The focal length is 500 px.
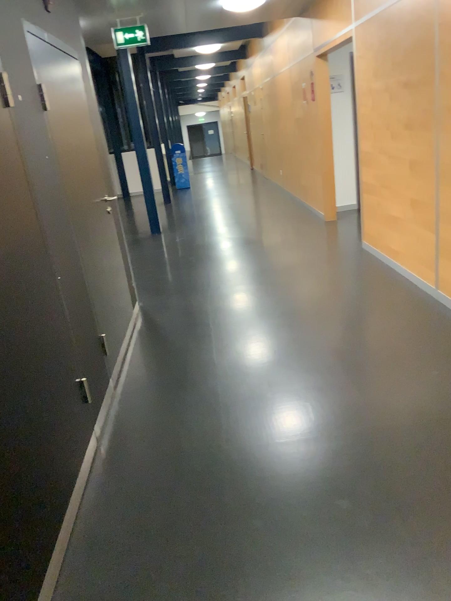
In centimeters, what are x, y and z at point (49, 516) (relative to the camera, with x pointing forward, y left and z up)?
(177, 62, -79)

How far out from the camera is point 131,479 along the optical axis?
2178 millimetres

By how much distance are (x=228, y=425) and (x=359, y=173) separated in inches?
127

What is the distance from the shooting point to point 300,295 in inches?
158

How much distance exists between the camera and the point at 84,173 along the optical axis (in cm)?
320

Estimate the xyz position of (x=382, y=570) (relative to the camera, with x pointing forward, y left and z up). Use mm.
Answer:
(1593, -505, -882)

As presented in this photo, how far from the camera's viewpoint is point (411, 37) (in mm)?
3324

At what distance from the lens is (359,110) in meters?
4.55

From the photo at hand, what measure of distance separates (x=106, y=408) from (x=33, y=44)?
1903 mm

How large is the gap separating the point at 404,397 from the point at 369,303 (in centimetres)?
130

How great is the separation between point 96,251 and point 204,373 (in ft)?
3.39

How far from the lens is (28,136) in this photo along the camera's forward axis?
222 cm

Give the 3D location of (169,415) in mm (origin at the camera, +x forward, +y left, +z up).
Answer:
(2633, 291, -641)

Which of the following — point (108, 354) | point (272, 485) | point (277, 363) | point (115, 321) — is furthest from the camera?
point (115, 321)

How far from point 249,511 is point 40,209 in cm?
155

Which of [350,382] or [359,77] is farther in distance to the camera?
[359,77]

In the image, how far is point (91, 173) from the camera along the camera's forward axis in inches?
130

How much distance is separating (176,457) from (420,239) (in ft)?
7.77

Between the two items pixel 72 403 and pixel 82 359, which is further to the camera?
pixel 82 359

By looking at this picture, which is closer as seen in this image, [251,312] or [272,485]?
[272,485]

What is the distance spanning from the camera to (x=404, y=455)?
208cm

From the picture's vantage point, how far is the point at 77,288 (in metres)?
2.65

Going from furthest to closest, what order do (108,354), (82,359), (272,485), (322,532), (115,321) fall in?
(115,321) → (108,354) → (82,359) → (272,485) → (322,532)
